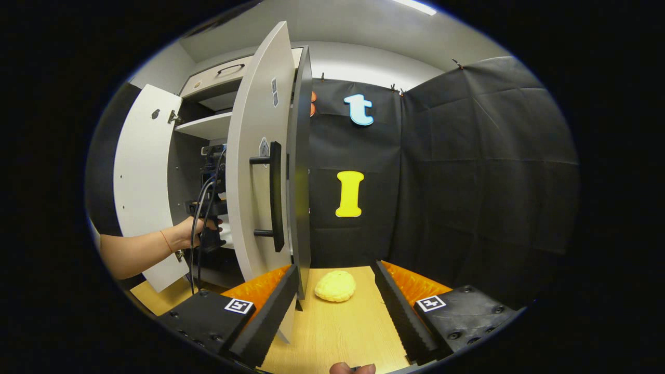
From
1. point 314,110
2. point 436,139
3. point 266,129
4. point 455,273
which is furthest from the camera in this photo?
point 314,110

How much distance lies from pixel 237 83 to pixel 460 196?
41.07 inches

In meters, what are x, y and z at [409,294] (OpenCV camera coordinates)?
(0.049, 0.076, 0.080)

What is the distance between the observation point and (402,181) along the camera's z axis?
99.1 cm

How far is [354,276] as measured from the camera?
0.74 meters

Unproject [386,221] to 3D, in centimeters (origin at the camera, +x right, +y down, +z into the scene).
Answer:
(33.9, 21.9, 102.6)

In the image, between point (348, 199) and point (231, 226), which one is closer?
point (231, 226)

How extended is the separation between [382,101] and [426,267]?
48.85 inches

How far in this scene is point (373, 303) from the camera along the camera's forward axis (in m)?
0.51

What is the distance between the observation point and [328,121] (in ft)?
3.06

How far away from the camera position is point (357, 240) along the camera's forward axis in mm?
1013

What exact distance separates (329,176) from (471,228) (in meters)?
0.81

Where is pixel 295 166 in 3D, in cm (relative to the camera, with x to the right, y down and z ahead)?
(-8.8, -6.4, 36.7)

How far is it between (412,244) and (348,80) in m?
1.36

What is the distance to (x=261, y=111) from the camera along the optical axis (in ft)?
0.62

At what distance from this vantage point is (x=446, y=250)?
2.110ft

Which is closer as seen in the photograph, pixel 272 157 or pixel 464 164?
pixel 272 157

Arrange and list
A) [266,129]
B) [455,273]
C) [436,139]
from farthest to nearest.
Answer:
[436,139] > [455,273] > [266,129]

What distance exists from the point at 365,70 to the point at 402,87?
1.108ft

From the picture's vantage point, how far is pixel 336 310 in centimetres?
46.8

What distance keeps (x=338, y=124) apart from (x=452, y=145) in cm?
66.2

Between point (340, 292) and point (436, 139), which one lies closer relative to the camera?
point (340, 292)

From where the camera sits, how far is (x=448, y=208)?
0.67 metres
